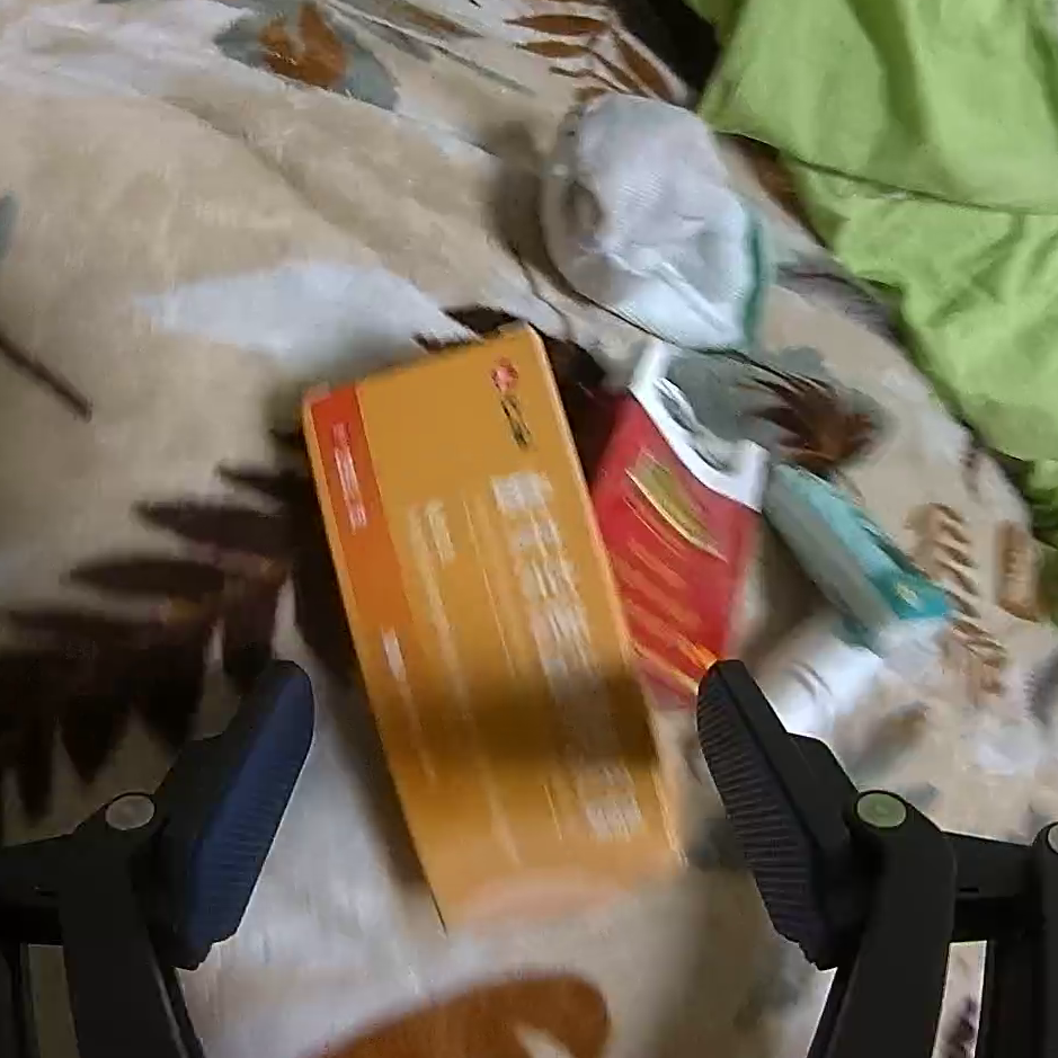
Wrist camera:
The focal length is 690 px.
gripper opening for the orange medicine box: 45 mm
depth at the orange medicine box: 117 mm
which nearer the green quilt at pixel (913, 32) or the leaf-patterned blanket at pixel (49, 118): the leaf-patterned blanket
